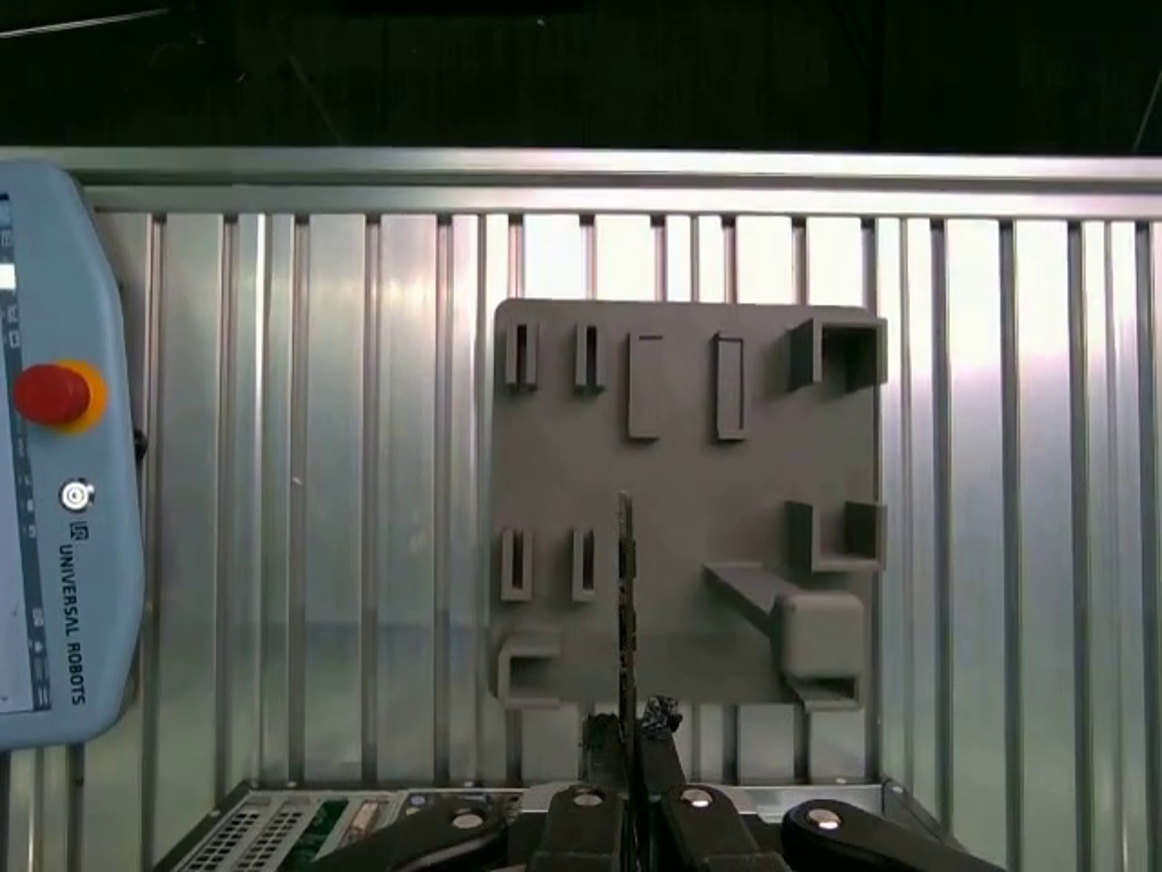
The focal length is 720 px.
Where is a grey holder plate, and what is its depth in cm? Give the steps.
Location: (723, 413)
Endpoints: (686, 700), (691, 304)
Span in the image = √((691 − 686)² + (700 − 304)²) = 396 px
True span ≈ 21.5 cm
Depth = focal length × true span / span in the image = 720 × 21.5 / 396 = 39.1 cm
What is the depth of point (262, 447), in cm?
39.2
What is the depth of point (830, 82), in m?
1.214
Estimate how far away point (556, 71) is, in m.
1.202
